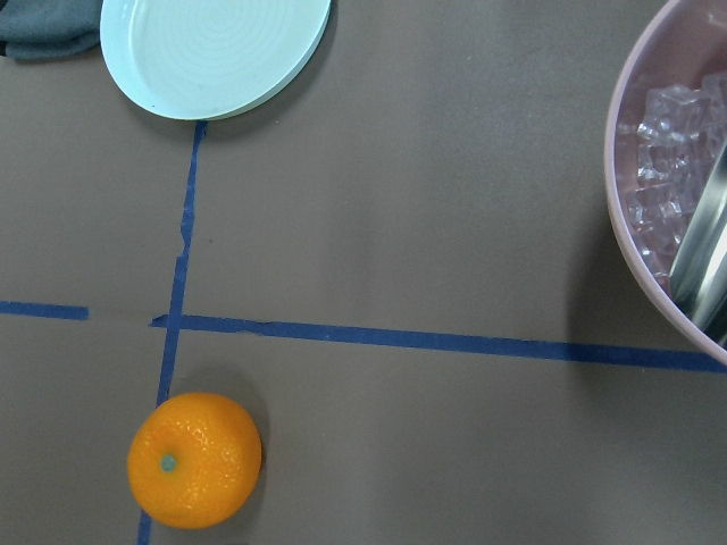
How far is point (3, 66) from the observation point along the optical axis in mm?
446

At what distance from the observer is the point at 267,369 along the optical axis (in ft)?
1.11

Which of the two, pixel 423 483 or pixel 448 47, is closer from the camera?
pixel 423 483

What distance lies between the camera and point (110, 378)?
1.212 ft

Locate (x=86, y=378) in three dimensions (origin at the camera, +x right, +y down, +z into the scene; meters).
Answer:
(-0.199, 0.077, 0.375)

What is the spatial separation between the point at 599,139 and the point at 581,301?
97 mm

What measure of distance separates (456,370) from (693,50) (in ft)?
0.66

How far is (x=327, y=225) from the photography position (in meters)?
0.34

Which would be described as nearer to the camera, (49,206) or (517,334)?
(517,334)

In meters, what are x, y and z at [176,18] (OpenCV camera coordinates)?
(-0.144, -0.193, 0.400)

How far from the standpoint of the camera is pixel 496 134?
0.33 meters

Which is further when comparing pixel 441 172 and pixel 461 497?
pixel 441 172

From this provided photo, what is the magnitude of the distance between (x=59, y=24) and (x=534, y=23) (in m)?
0.36

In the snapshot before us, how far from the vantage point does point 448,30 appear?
34.5cm

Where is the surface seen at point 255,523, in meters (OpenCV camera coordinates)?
(-0.068, 0.158, 0.326)

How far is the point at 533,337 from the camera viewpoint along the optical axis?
30.1cm

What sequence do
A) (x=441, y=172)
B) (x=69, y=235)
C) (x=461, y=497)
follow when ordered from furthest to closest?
(x=69, y=235), (x=441, y=172), (x=461, y=497)

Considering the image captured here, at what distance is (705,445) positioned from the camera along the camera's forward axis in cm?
27.0

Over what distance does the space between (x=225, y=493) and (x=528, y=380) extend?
181mm

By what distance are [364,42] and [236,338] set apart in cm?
21.9

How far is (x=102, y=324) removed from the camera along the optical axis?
378 millimetres

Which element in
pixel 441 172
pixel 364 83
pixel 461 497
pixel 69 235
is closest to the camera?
pixel 461 497

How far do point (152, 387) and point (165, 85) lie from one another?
0.22 metres
